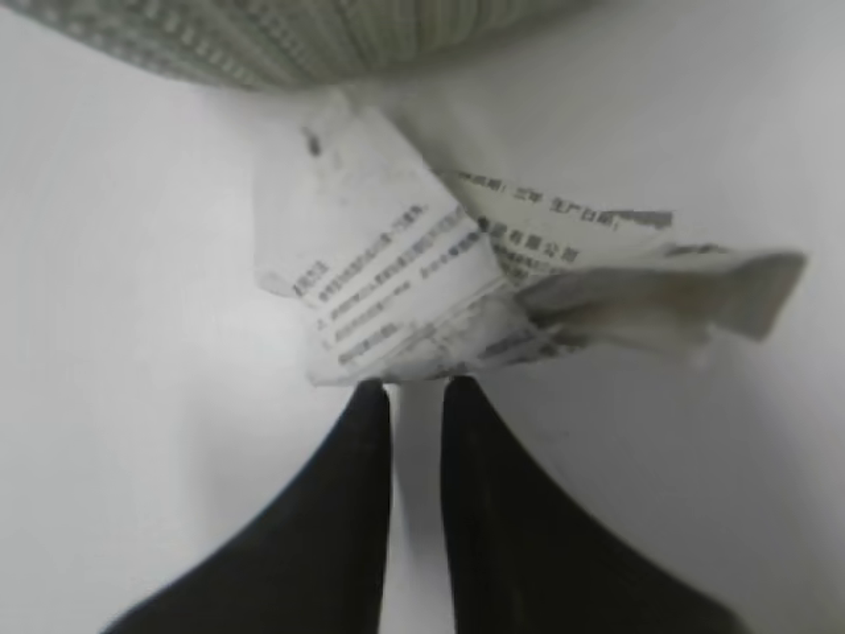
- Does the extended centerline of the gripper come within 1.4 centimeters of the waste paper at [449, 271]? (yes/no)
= no
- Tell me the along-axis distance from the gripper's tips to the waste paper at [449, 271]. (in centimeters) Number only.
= 0.9
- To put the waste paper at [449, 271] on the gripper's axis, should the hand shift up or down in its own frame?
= up
